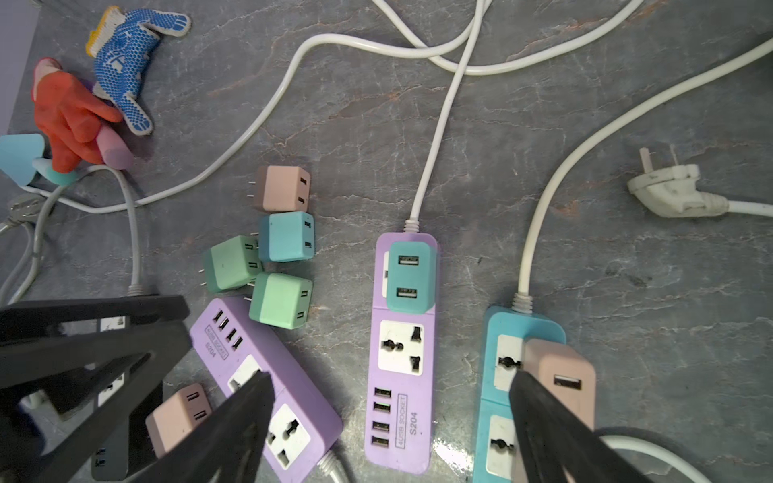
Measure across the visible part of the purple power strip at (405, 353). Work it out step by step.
Actual span ≈ 4.8 cm
Opposite edges: (370, 352), (433, 354)
Span in the image = sqrt((433 - 370)^2 + (354 - 352)^2) = 63 px
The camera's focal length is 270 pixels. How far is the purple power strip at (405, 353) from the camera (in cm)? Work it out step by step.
Distance = focal length * actual span / span in the image = 270 * 4.8 / 63 = 20.6 cm
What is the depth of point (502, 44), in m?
0.25
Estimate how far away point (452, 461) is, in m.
0.21
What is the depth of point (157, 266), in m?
0.32
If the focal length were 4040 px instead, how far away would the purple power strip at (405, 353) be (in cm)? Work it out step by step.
Distance = focal length * actual span / span in the image = 4040 * 4.8 / 63 = 307.8 cm
